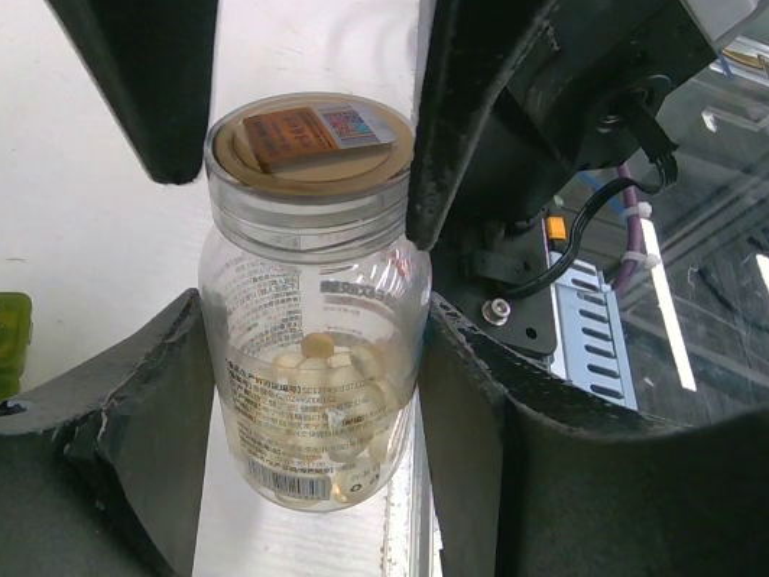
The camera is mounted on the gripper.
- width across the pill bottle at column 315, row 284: 4.6 cm
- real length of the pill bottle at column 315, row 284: 9.6 cm
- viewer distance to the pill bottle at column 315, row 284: 10.2 cm
